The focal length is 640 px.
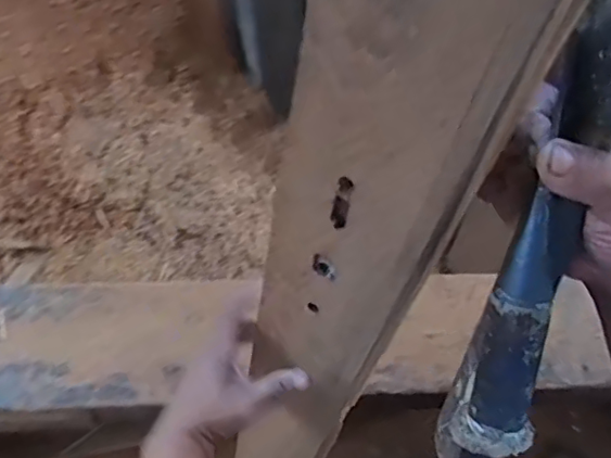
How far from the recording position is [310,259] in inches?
18.45

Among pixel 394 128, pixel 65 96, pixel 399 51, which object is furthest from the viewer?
pixel 65 96

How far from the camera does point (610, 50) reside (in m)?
0.305

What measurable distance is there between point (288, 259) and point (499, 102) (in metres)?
0.228

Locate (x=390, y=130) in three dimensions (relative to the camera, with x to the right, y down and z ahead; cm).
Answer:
(4.5, -5.1, 34.4)

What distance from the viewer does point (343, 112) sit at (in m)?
0.355

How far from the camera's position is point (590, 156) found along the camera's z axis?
1.035 feet

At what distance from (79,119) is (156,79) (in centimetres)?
15.6

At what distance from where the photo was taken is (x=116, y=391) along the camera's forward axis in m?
0.844

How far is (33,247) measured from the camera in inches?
47.02

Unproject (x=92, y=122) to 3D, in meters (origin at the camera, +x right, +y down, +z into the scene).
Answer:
(-0.382, -0.189, 1.194)

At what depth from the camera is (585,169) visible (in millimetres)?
313

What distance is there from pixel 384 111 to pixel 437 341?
608 mm

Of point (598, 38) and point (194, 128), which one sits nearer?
point (598, 38)

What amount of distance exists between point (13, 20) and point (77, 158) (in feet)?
0.855

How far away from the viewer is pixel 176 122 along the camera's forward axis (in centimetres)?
123.5

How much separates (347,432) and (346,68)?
122.9 cm

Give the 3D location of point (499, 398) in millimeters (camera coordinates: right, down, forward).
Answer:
(113, 99, 361)

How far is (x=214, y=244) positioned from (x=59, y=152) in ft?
1.032

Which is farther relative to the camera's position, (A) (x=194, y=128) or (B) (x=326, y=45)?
(A) (x=194, y=128)

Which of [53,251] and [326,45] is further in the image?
[53,251]

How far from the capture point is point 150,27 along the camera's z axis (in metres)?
1.233

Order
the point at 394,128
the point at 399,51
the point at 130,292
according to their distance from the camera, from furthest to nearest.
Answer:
the point at 130,292
the point at 394,128
the point at 399,51
